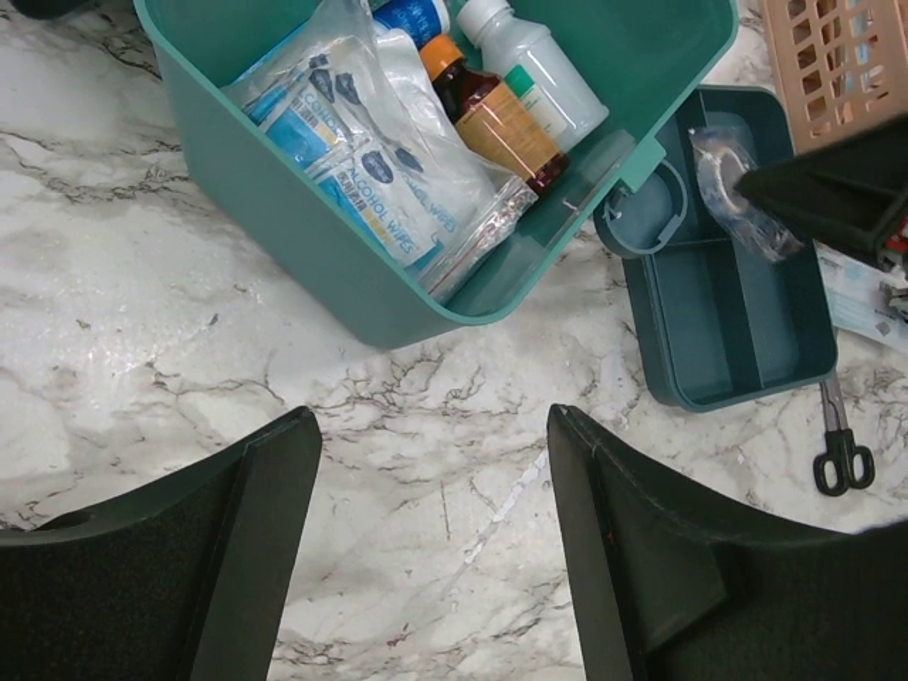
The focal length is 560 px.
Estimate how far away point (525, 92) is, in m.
0.311
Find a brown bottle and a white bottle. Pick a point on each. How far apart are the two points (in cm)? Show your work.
Brown bottle: pixel (484, 109), depth: about 29.3 cm
White bottle: pixel (521, 50), depth: about 30.6 cm
Gap across the image: about 4.4 cm
Depth gap = 30.6 - 29.3 = 1.3 cm
Straight-line distance = sqrt(gap across the image^2 + depth gap^2) = sqrt(4.4^2 + 1.3^2) = 4.6 cm
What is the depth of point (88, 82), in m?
0.264
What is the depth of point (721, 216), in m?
0.314
